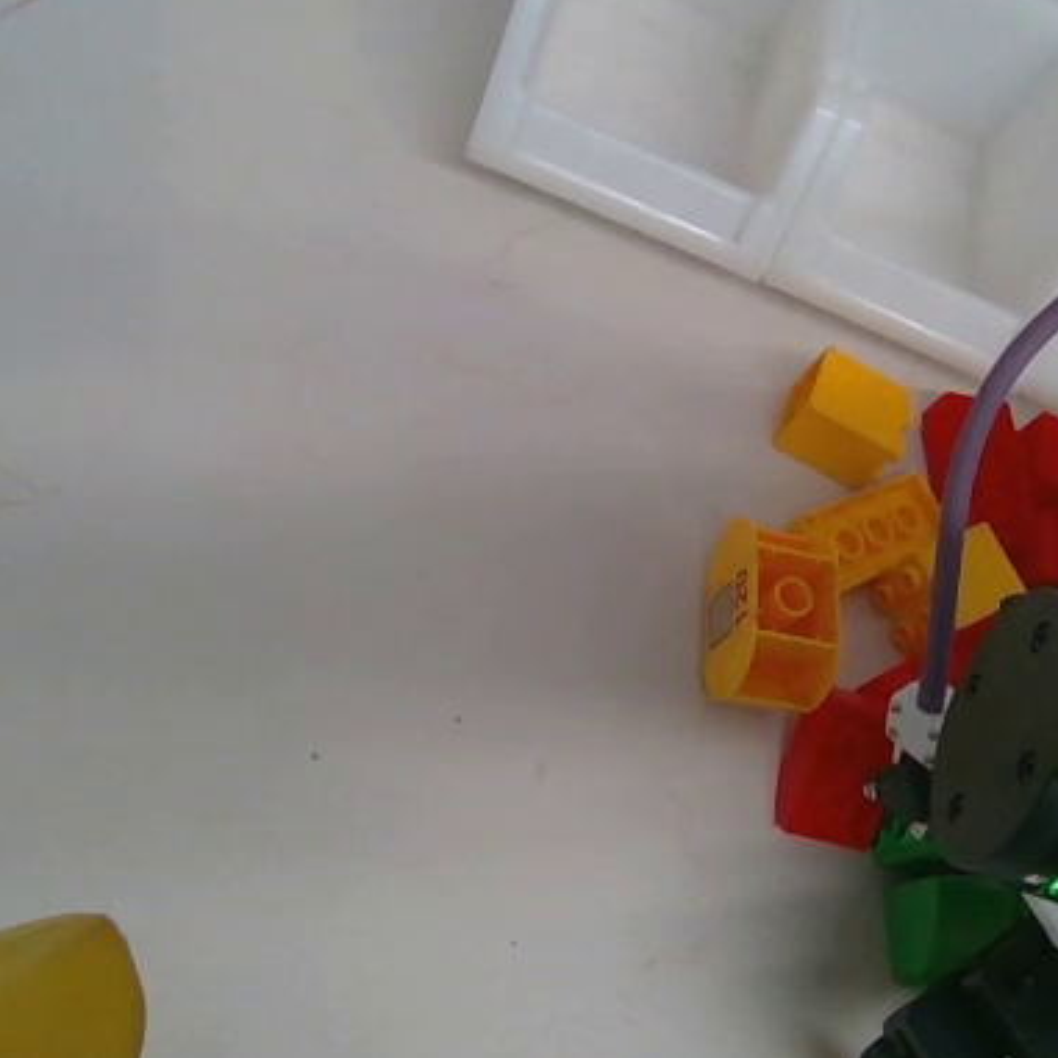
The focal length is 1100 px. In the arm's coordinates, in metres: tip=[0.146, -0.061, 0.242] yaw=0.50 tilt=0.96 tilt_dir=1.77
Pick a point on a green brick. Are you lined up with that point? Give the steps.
Green brick: at (937, 926)
Going straight down, the gripper lands at: (341, 1049)
Error right in the picture ~ 0.173 m
Error up in the picture ~ 0.035 m
Picture right, in the arm's axes = (cos(yaw), sin(yaw)) = (cos(0.50), sin(0.50)) = (0.878, 0.479)
Picture up, in the arm's axes = (-sin(yaw), cos(yaw)) = (-0.479, 0.878)
Move = error right * picture right + error up * picture up = 0.173 * (0.878, 0.479) + 0.035 * (-0.479, 0.878) = (0.135, 0.114) m
Target = tip + move = (0.146, -0.061) + (0.135, 0.114) = (0.281, 0.053) m
Length of the move = sqrt(0.135**2 + 0.114**2) = 0.177 m
Lined up (within 0.02 m)? 0.177 >= 0.02, so no
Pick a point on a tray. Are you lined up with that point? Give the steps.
Tray: at (506, 112)
Going straight down, the gripper lands at: (341, 1049)
Error right in the picture ~ 0.016 m
Error up in the picture ~ 0.304 m
Picture right, in the arm's axes = (cos(yaw), sin(yaw)) = (cos(0.50), sin(0.50)) = (0.878, 0.479)
Picture up, in the arm's axes = (-sin(yaw), cos(yaw)) = (-0.479, 0.878)
Move = error right * picture right + error up * picture up = 0.016 * (0.878, 0.479) + 0.304 * (-0.479, 0.878) = (-0.132, 0.275) m
Target = tip + move = (0.146, -0.061) + (-0.132, 0.275) = (0.014, 0.214) m
Length of the move = sqrt((-0.132)**2 + 0.275**2) = 0.305 m
Lined up (within 0.02 m)? 0.305 >= 0.02, so no
